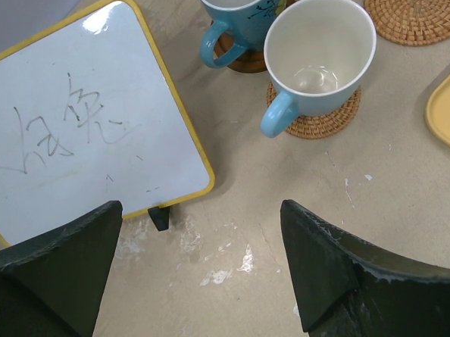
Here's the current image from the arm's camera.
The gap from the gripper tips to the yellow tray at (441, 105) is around 0.280 meters.
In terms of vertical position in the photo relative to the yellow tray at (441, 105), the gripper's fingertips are further down.
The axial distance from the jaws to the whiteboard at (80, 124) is 0.152 meters.
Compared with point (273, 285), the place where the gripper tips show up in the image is higher.
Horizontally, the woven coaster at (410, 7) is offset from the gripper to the right.
